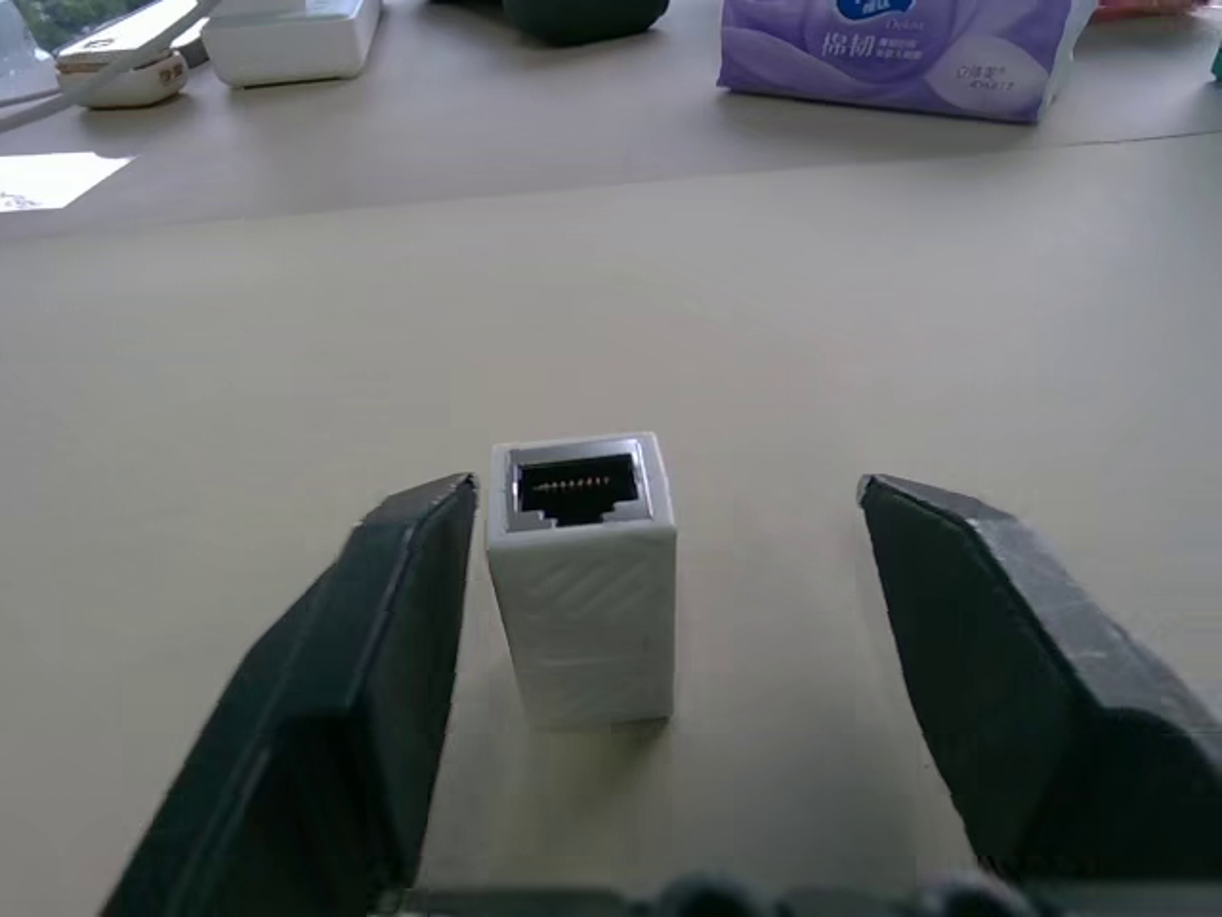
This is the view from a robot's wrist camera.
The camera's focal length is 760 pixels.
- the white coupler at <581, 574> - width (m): 0.02
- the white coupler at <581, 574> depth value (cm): 9
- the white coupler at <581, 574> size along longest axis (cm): 4
